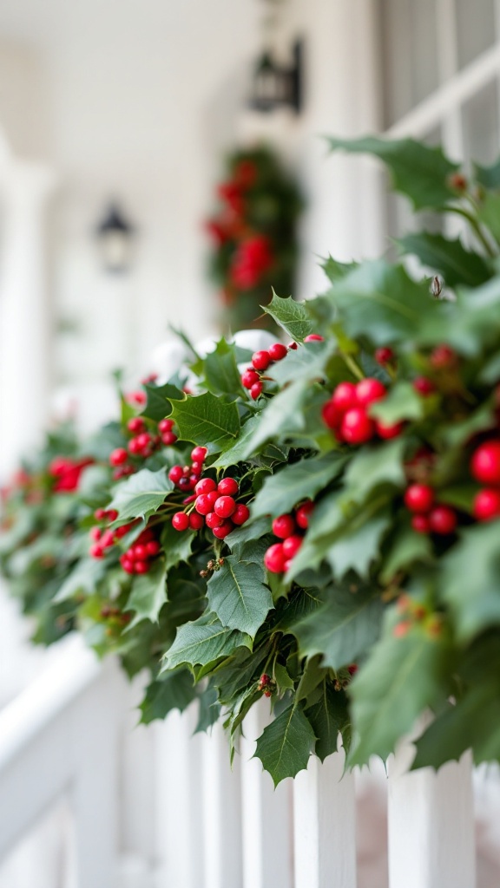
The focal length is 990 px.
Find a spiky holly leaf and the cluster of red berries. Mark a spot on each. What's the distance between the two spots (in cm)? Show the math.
Spiky holly leaf: pixel (409, 168), depth ≈ 52.1 cm
Cluster of red berries: pixel (357, 412), depth ≈ 48.8 cm
Offset across the image ≈ 13.3 cm
Depth offset = 52.1 − 48.8 = 3.3 cm
Total distance = √(offset across the image² + depth offset²) = √(13.3² + 3.3²) = 13.7 cm
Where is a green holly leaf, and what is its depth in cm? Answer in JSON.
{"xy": [394, 690], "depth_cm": 45.3}
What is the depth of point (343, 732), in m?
0.656
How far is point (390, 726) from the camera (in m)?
0.452
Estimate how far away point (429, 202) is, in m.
0.515
